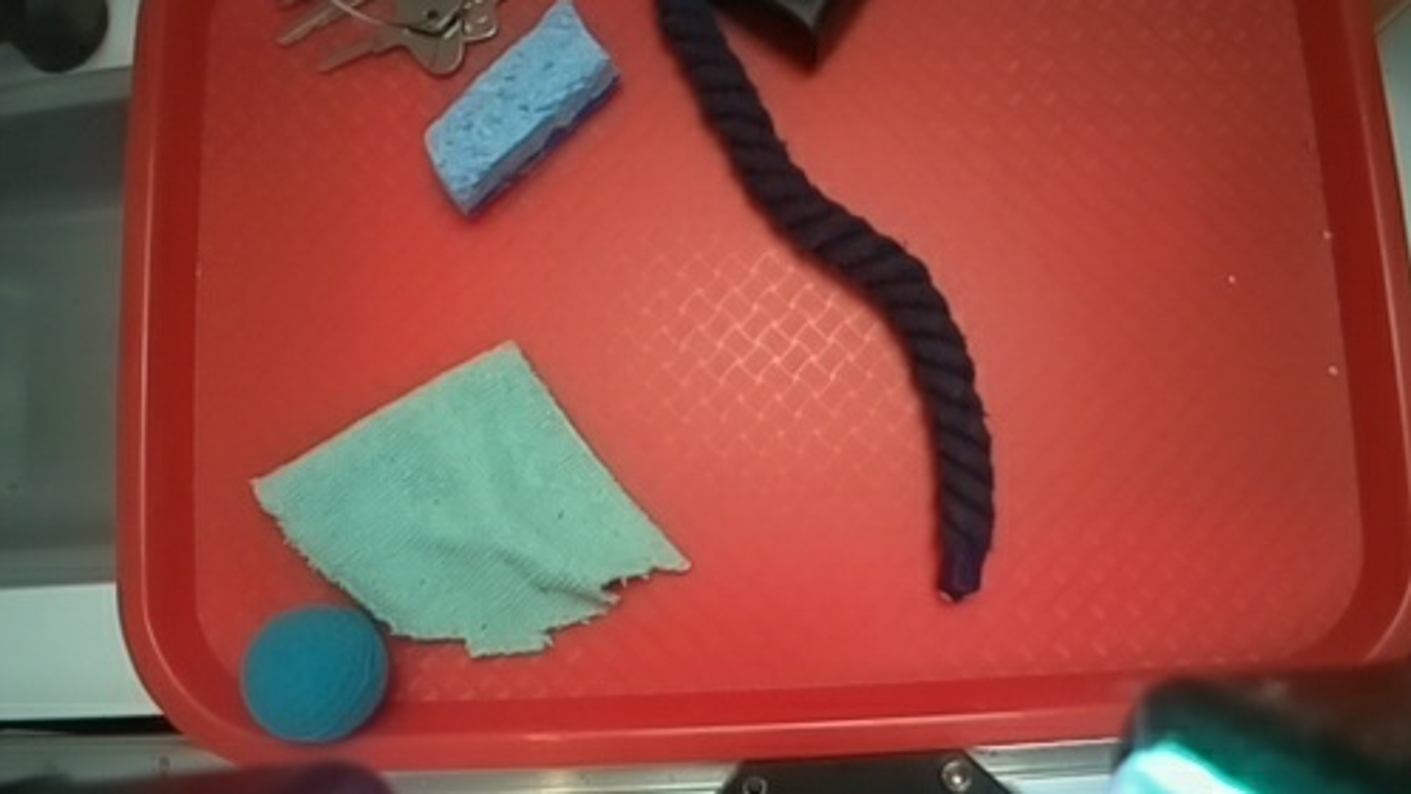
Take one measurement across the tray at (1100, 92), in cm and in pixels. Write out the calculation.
Actual span ≈ 41.1 cm
Edge pixels: (126, 323), (1402, 255)
Span in the image = √((1402 − 126)² + (323 − 255)²) = 1278 px
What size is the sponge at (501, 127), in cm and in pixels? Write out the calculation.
Actual span ≈ 6.8 cm
Edge pixels: (445, 185), (593, 36)
Span in the image = √((593 − 445)² + (185 − 36)²) = 210 px
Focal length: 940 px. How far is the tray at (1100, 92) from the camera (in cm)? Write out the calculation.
Distance = focal length × actual span / span in the image = 940 × 41.1 / 1278 = 30.2 cm
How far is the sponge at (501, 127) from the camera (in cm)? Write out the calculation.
Distance = focal length × actual span / span in the image = 940 × 6.8 / 210 = 30.4 cm
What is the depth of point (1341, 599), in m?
0.296
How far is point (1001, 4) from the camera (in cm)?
31.1
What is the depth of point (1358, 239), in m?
0.299
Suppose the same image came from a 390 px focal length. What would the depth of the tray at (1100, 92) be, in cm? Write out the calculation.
Distance = focal length × actual span / span in the image = 390 × 41.1 / 1278 = 12.5 cm
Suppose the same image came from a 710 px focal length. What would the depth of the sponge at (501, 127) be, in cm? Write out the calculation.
Distance = focal length × actual span / span in the image = 710 × 6.8 / 210 = 23.0 cm
